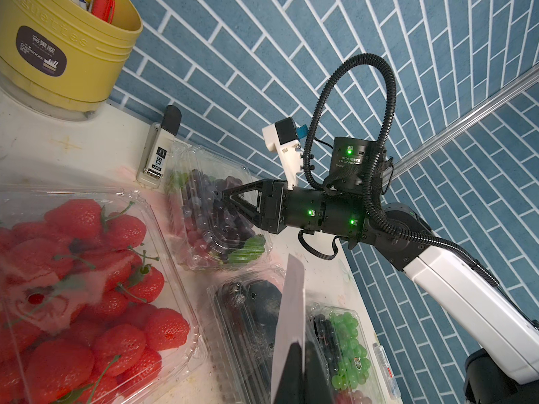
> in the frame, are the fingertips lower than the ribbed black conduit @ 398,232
Yes.
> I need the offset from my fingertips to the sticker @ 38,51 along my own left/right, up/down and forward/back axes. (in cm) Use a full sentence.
The fingertips will meet the sticker @ 38,51 after a gripper-frame move of 27.2 centimetres to the left, 12.6 centimetres up and 22.1 centimetres forward.
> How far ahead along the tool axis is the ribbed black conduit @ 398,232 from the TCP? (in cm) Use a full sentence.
Looking down the gripper's axis, the fingertips are behind the ribbed black conduit @ 398,232 by 14.7 centimetres.
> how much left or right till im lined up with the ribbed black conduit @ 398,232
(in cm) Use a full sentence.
The off-center distance of the ribbed black conduit @ 398,232 from the gripper centerline is 10.3 centimetres to the right.
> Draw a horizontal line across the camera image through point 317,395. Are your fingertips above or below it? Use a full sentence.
In the camera image, the fingertips are above point 317,395.
